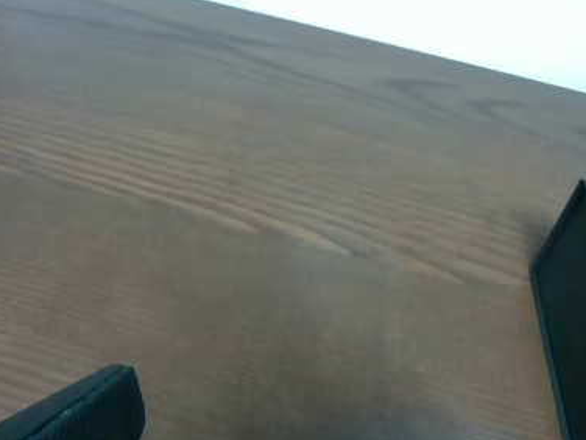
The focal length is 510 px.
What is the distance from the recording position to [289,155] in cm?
40.2

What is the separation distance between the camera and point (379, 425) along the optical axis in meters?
0.24

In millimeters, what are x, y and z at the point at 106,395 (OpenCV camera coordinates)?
(-30, 29, 90)

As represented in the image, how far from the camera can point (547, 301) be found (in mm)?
292

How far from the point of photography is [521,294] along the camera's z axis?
0.31m

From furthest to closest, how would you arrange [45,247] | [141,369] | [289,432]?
1. [45,247]
2. [141,369]
3. [289,432]

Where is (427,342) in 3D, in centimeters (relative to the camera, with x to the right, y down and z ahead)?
(7.7, 7.0, 28.1)

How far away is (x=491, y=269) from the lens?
327mm

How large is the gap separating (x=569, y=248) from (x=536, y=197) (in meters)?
0.13

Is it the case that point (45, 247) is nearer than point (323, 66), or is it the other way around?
point (45, 247)

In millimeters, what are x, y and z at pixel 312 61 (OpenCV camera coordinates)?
(22, -165, 528)

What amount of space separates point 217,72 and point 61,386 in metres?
0.32

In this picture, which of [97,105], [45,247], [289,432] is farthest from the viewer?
[97,105]

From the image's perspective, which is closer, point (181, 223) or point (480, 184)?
point (181, 223)

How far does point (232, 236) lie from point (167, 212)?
0.152 feet

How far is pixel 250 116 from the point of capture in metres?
0.44

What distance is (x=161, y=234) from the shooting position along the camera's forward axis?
0.33 m

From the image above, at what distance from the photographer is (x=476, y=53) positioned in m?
0.59

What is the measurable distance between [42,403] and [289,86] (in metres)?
0.43

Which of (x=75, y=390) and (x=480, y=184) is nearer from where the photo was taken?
(x=75, y=390)

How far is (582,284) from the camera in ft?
0.83

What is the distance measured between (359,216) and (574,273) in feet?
0.48

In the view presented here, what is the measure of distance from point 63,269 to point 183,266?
63mm
